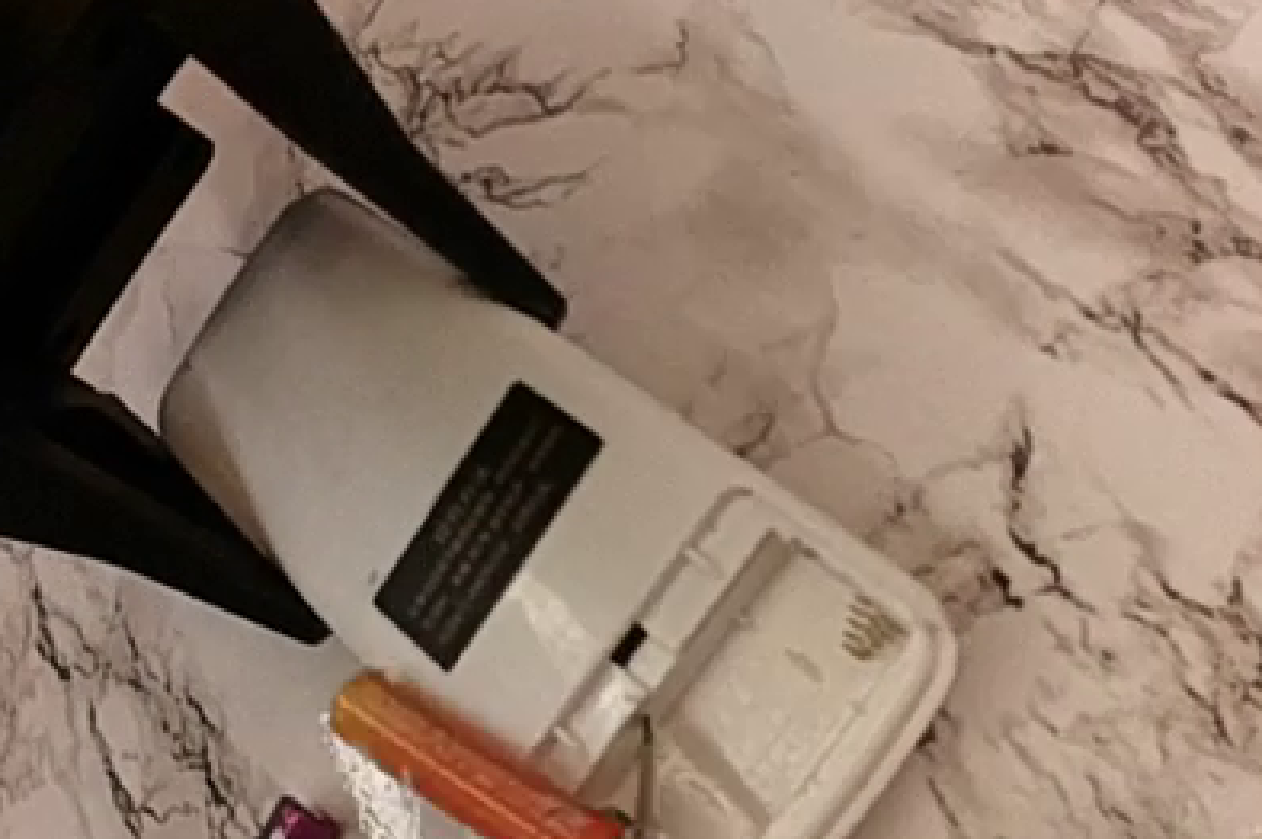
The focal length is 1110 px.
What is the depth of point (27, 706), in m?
0.212
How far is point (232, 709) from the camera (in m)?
0.190
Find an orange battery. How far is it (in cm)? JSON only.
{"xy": [491, 792], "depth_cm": 13.6}
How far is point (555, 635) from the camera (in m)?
0.138
